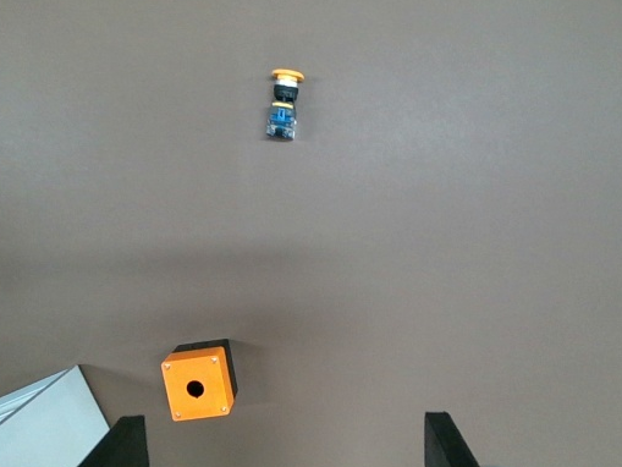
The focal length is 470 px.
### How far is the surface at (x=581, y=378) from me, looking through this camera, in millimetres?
around 612 mm

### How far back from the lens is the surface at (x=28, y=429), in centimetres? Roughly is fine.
around 50 cm

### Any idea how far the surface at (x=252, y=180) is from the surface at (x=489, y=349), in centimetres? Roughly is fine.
around 38 cm

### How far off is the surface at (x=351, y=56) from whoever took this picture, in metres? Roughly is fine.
around 0.58 m

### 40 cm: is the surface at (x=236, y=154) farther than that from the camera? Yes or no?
yes

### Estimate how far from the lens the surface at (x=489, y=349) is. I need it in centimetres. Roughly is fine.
around 61 cm

